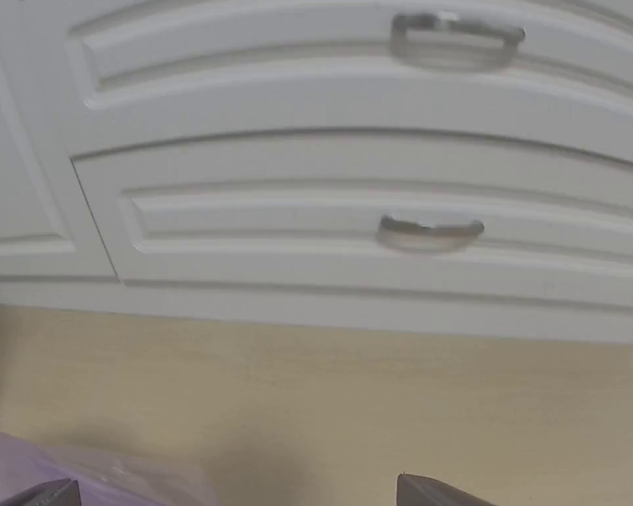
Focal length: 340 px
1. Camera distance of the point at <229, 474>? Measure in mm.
Roughly 289 mm
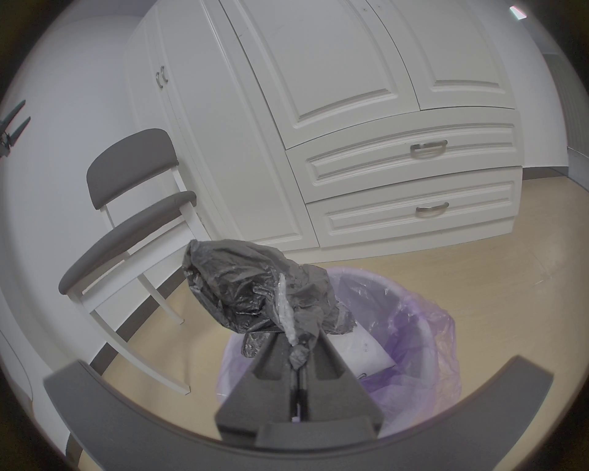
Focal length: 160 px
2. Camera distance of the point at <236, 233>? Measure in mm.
Roughly 708 mm
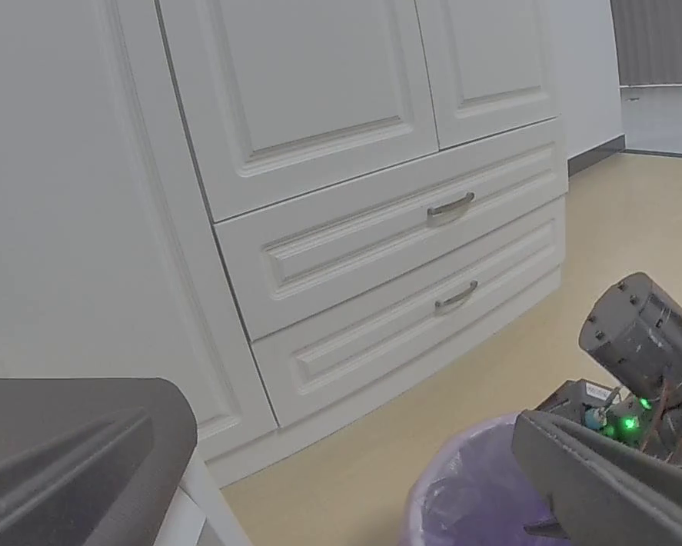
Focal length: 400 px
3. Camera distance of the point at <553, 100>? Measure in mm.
Roughly 777 mm
